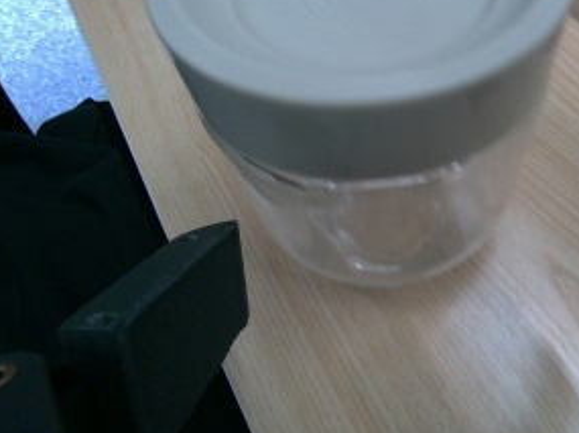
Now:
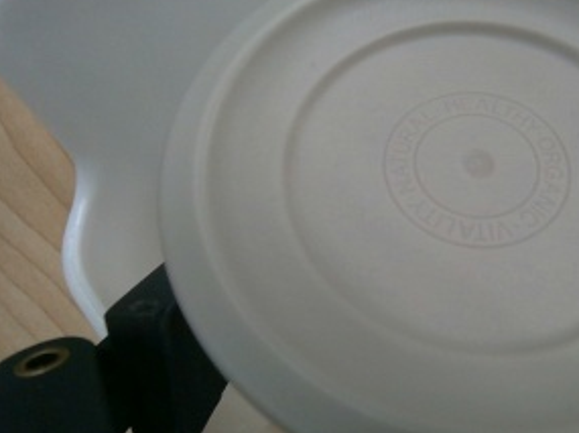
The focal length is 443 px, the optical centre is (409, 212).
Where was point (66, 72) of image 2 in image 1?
out of view
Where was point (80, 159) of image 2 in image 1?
out of view
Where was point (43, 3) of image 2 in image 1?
out of view
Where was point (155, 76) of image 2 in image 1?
out of view
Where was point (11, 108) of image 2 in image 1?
out of view
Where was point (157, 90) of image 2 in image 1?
out of view
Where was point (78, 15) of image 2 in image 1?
out of view
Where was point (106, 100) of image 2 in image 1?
out of view
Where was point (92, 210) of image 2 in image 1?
out of view
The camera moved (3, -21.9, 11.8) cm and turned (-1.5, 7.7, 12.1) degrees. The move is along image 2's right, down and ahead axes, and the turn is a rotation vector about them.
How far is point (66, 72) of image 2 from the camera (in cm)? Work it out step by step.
Same point in image 1: out of view, so can't triangulate
Estimated depth ≈ 8.2 cm
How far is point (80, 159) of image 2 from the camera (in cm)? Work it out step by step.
Same point in image 1: out of view, so can't triangulate
Estimated depth ≈ 9.1 cm
